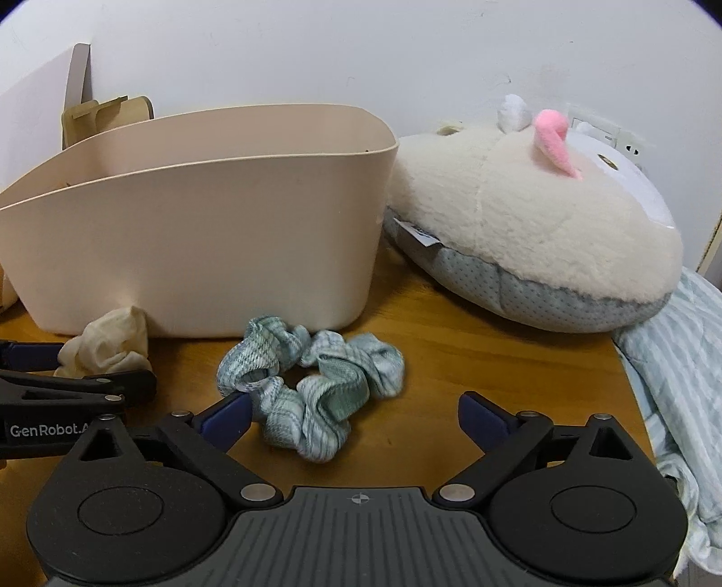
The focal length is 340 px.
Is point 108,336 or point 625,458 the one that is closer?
point 625,458

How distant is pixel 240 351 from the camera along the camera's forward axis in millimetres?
133

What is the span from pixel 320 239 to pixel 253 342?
2.24 inches

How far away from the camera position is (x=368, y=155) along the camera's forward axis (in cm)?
13.2

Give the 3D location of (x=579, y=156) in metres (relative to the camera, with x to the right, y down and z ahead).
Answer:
(0.135, -0.099, 0.158)

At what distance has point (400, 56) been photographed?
0.323 meters

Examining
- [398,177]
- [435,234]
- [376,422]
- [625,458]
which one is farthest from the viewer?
[398,177]

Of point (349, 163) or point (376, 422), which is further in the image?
point (376, 422)

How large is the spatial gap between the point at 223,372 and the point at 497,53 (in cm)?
44.5

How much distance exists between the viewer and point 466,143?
0.650ft

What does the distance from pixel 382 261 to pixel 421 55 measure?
0.925 feet

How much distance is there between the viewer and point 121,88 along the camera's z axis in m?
0.361

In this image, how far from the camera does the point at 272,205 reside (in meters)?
0.136

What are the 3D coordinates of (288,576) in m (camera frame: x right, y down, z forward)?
(-0.010, 0.037, 0.037)

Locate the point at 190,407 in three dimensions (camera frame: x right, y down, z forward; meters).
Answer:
(-0.094, 0.050, 0.164)

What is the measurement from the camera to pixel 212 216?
0.134 metres

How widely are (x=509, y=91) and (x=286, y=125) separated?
0.282 metres

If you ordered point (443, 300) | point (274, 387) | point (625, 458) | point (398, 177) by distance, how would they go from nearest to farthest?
1. point (625, 458)
2. point (274, 387)
3. point (398, 177)
4. point (443, 300)

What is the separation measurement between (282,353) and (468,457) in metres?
0.107

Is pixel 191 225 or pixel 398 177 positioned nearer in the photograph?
pixel 191 225

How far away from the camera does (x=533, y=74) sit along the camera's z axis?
0.988ft

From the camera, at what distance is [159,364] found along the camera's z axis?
0.182 metres

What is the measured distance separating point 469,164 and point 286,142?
18.5 cm
